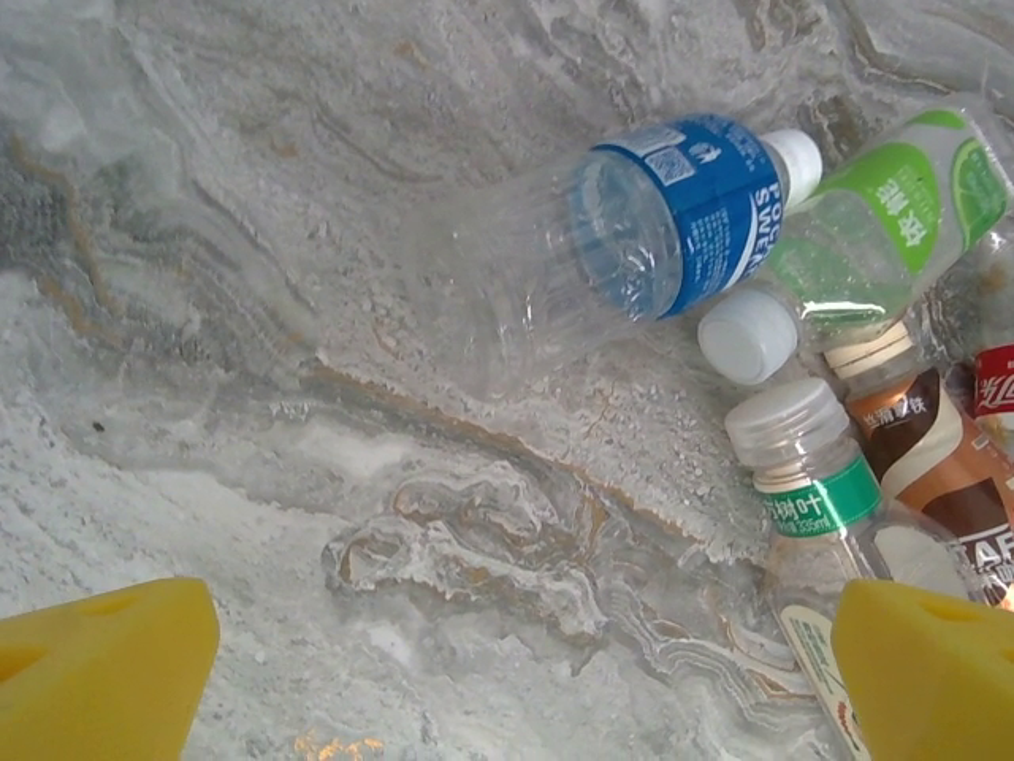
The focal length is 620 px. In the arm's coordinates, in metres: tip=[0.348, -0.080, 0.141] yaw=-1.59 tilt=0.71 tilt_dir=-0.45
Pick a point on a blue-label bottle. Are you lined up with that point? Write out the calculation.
Blue-label bottle: pixel (634, 238)
Where the gripper would land if it went straight down: (397, 550)
Error right in the image ≈ 0.056 m
Error up in the image ≈ 0.093 m
Image right, in the arm's axes = (cos(yaw), sin(yaw)) = (cos(-1.59), sin(-1.59)) = (-0.019, -1.000)
Image up, in the arm's axes = (-sin(yaw), cos(yaw)) = (1.000, -0.019)
Move = error right · image right + error up · image up = 0.056 · (-0.019, -1.000) + 0.093 · (1.000, -0.019) = (0.092, -0.058) m
Target = tip + move = (0.348, -0.080) + (0.092, -0.058) = (0.440, -0.138) m
Length of the move = √(0.092² + (-0.058)²) = 0.109 m
Lined up (within 0.02 m)? 0.109 ≥ 0.02, so no
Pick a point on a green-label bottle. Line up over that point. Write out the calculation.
Green-label bottle: pixel (888, 214)
Where the gripper would land if it went straight down: (397, 550)
Error right in the image ≈ 0.164 m
Error up in the image ≈ 0.119 m
Image right, in the arm's axes = (cos(yaw), sin(yaw)) = (cos(-1.59), sin(-1.59)) = (-0.019, -1.000)
Image up, in the arm's axes = (-sin(yaw), cos(yaw)) = (1.000, -0.019)
Move = error right · image right + error up · image up = 0.164 · (-0.019, -1.000) + 0.119 · (1.000, -0.019) = (0.116, -0.166) m
Target = tip + move = (0.348, -0.080) + (0.116, -0.166) = (0.464, -0.246) m
Length of the move = √(0.116² + (-0.166)²) = 0.203 m
Lined up already (within 0.02 m)? 0.203 ≥ 0.02, so no
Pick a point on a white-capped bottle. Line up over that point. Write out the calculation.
White-capped bottle: pixel (816, 476)
Where the gripper would land if it went straight down: (397, 550)
Error right in the image ≈ 0.137 m
Error up in the image ≈ 0.025 m
Image right, in the arm's axes = (cos(yaw), sin(yaw)) = (cos(-1.59), sin(-1.59)) = (-0.019, -1.000)
Image up, in the arm's axes = (-sin(yaw), cos(yaw)) = (1.000, -0.019)
Move = error right · image right + error up · image up = 0.137 · (-0.019, -1.000) + 0.025 · (1.000, -0.019) = (0.022, -0.137) m
Target = tip + move = (0.348, -0.080) + (0.022, -0.137) = (0.370, -0.217) m
Length of the move = √(0.022² + (-0.137)²) = 0.139 m
Lined up already (within 0.02 m)? 0.139 ≥ 0.02, so no
